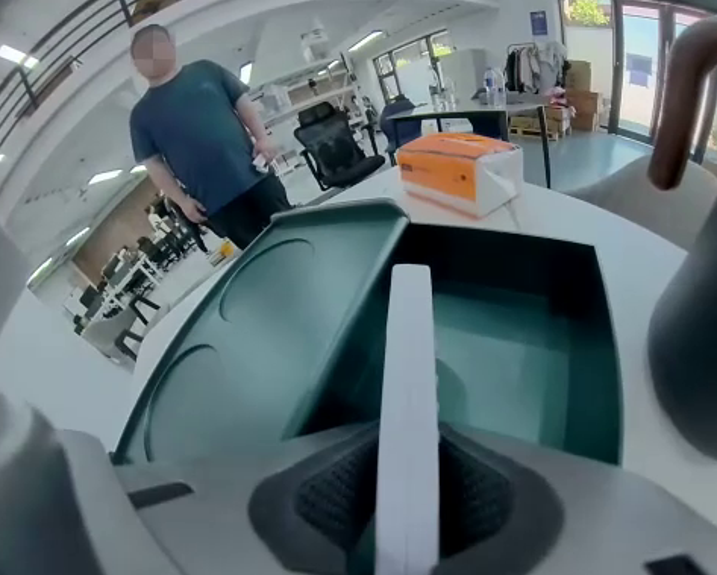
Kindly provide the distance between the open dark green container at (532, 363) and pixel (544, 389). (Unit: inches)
That's roughly 0.7 inches.
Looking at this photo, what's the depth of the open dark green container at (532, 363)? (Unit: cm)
Around 11.1 centimetres.
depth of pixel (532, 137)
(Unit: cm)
The depth is 246.0 centimetres.
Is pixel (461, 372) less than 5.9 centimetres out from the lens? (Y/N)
N.
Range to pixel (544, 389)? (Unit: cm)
It's roughly 9.7 centimetres from the lens.
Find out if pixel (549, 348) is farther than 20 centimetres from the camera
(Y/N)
N.
